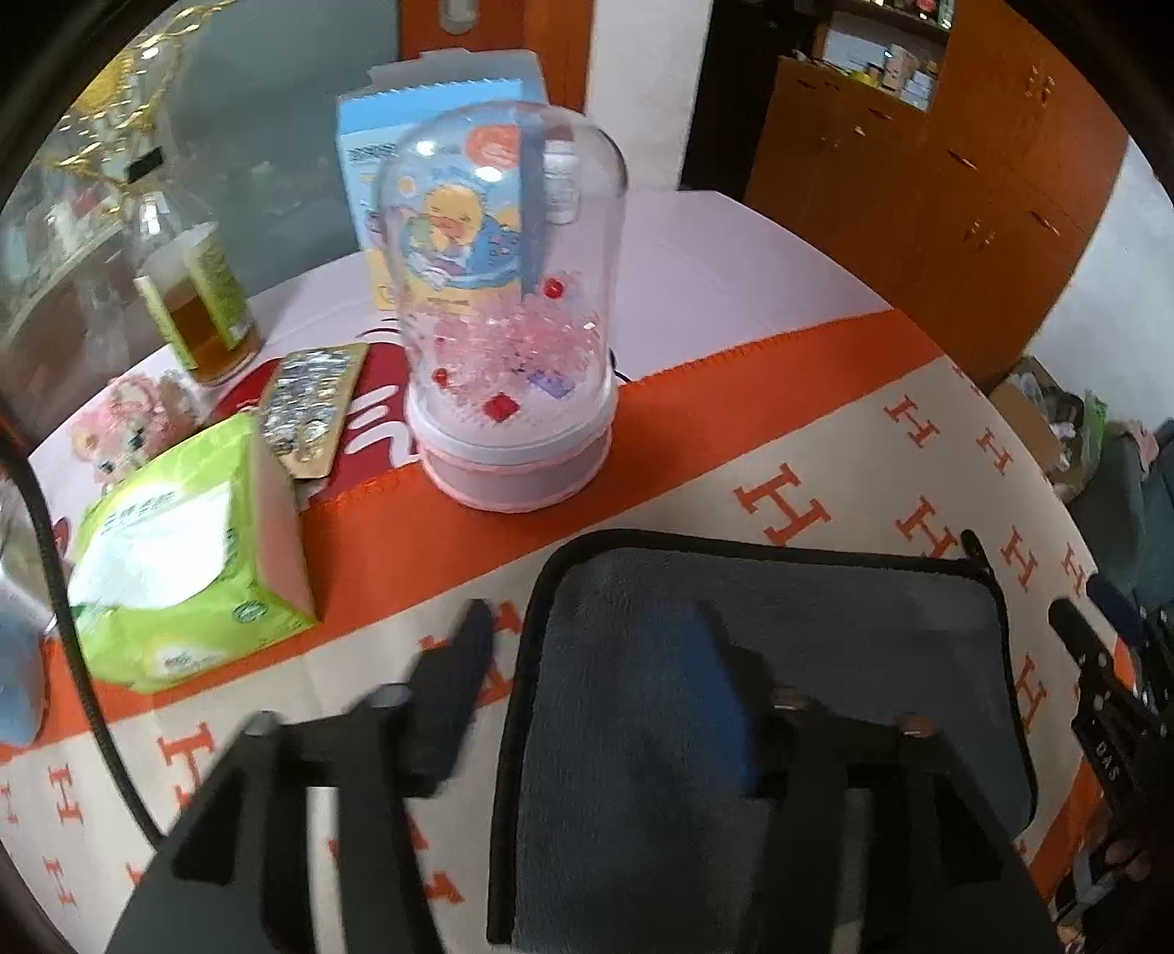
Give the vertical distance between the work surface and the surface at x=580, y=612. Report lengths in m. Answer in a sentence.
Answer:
It's 0.019 m up.
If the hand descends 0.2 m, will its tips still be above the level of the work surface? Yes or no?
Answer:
No.
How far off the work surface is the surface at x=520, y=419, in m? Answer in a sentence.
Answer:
It's 0.045 m up.
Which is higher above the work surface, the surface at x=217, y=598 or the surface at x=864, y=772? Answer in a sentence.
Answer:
The surface at x=864, y=772 is higher.
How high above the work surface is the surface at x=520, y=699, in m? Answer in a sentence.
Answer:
It's 0.019 m up.
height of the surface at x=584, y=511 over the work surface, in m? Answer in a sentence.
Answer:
It's 0.000 m up.
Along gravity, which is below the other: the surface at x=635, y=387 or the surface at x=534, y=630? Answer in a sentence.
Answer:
It's the surface at x=635, y=387.
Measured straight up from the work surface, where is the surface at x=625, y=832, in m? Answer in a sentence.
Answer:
Its height is 0.017 m.
